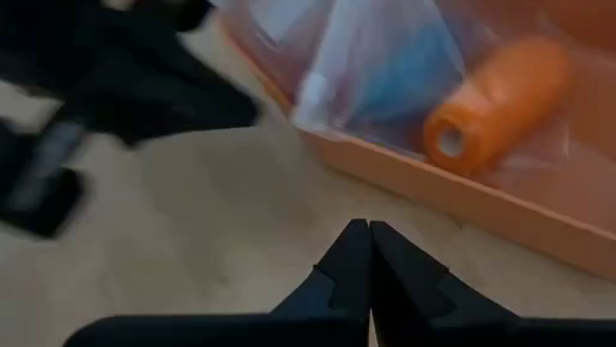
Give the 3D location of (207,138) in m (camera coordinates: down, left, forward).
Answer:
(-0.027, 0.076, 0.303)

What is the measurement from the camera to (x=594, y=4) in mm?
226

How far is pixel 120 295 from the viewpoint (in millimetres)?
259

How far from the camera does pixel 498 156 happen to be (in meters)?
0.217

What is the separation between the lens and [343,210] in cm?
25.2

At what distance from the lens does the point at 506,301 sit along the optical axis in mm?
206

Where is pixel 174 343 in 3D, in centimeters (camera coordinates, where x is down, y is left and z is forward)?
(1.6, 1.2, 3.7)

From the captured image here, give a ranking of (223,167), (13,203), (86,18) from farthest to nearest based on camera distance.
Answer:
(223,167) → (86,18) → (13,203)

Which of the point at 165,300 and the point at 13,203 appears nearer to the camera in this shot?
the point at 13,203

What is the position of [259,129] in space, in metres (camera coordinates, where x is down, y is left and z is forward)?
(-0.033, 0.036, 0.296)

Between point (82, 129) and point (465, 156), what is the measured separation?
0.633 feet

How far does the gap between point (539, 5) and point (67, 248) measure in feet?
1.184

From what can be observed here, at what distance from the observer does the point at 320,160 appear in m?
0.271

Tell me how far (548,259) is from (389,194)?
0.318 feet

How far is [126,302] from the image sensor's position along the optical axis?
25.5 cm

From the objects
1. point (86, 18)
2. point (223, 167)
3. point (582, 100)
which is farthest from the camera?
point (223, 167)

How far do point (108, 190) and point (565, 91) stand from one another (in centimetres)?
32.2

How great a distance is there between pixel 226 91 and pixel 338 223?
0.107m

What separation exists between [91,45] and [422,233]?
0.201 m

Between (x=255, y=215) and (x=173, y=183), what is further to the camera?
(x=173, y=183)

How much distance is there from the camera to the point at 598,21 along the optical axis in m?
0.230

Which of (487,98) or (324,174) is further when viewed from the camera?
(324,174)

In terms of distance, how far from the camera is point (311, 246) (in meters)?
0.246
